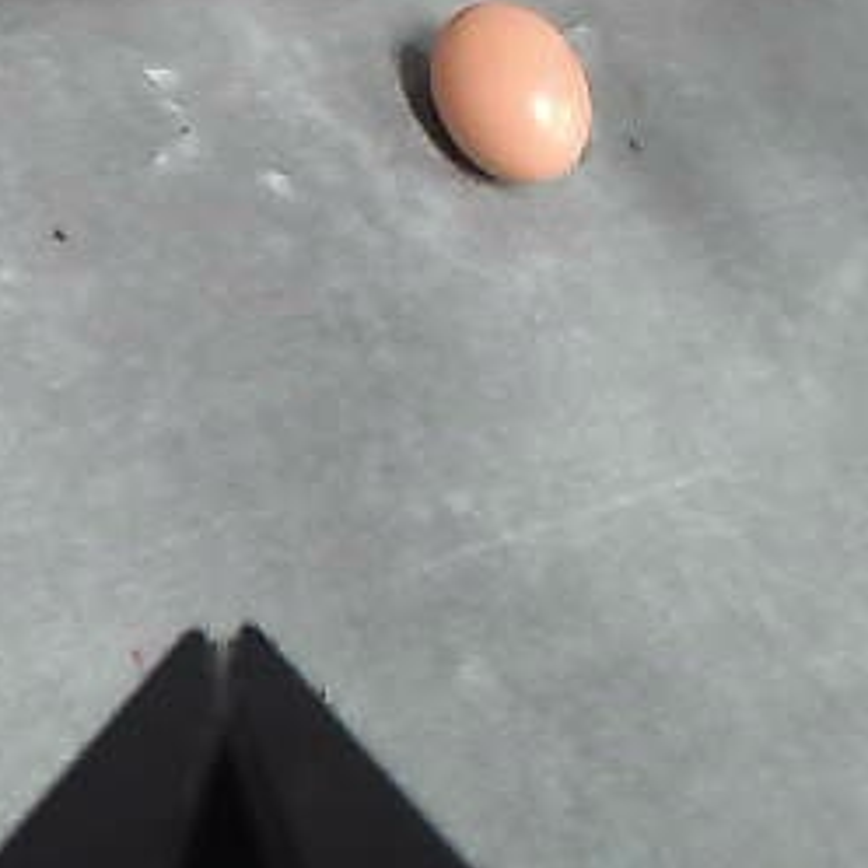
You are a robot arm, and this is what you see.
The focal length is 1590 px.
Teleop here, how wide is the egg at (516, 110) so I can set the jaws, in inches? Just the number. 1.9
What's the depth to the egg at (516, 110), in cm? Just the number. 46.6
